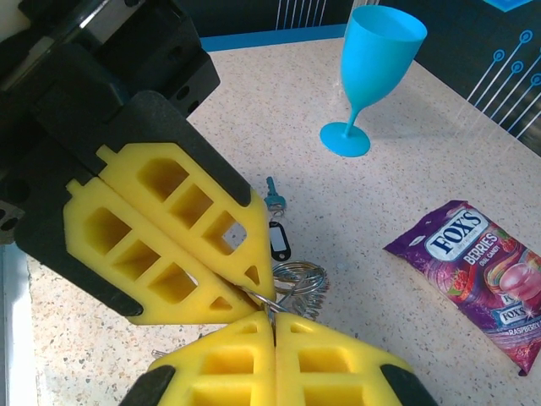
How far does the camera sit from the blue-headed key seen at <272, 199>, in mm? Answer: 392 millimetres from the camera.
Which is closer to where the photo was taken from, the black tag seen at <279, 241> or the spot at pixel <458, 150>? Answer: The black tag seen at <279, 241> is nearer the lens.
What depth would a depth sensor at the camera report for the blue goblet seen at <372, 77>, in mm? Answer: I'd estimate 365 millimetres.
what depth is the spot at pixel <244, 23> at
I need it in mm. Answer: 664 millimetres, roughly.
